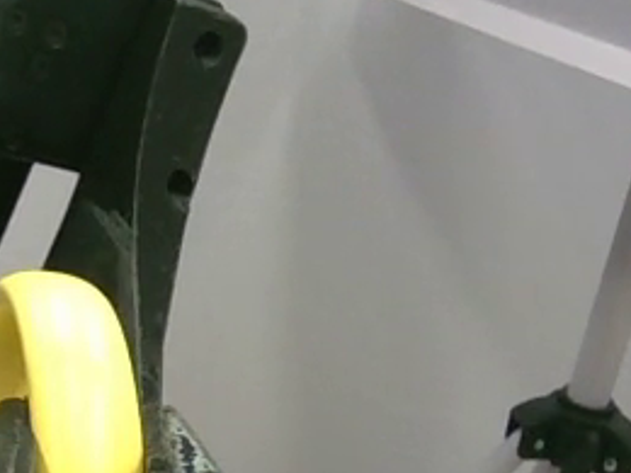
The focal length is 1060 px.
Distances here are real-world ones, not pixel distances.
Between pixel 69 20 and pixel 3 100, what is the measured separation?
23 millimetres

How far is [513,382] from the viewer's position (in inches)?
30.30

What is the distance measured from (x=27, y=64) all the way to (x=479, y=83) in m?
0.478

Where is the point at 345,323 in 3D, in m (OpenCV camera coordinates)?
(0.018, 0.059, 0.728)

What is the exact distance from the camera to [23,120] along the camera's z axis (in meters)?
0.237

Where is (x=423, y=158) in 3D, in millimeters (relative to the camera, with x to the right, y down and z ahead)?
(64, -48, 692)

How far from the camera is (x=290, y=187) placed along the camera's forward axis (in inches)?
26.83

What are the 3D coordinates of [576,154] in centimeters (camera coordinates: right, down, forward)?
(15.9, -5.1, 70.9)

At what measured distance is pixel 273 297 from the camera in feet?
2.329

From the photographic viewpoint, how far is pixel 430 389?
0.761m

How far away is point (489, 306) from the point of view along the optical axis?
2.436ft

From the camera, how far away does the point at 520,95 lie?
68.8 centimetres

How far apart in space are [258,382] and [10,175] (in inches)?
19.50

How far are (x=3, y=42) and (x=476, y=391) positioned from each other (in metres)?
0.589

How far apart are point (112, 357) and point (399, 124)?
564 millimetres

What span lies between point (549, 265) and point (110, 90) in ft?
1.754

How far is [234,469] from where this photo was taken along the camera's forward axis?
759 mm

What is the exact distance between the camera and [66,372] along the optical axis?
0.122 m
